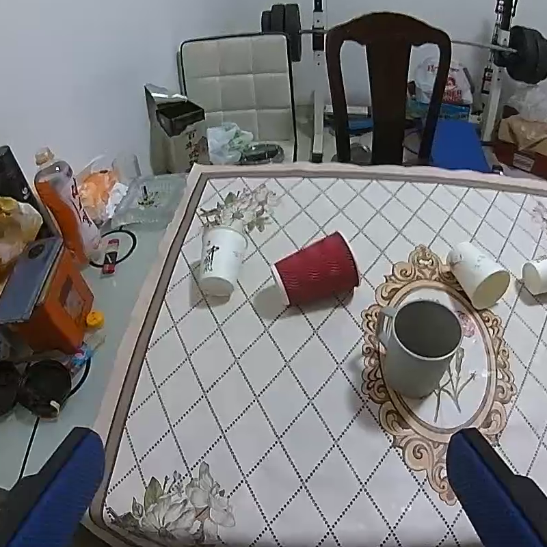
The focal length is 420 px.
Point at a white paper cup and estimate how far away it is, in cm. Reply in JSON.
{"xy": [221, 243], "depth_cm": 61.2}
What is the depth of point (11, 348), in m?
0.581
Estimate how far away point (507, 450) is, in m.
0.437
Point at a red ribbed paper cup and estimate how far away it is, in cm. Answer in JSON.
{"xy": [316, 271], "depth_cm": 56.1}
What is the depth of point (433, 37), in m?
1.081
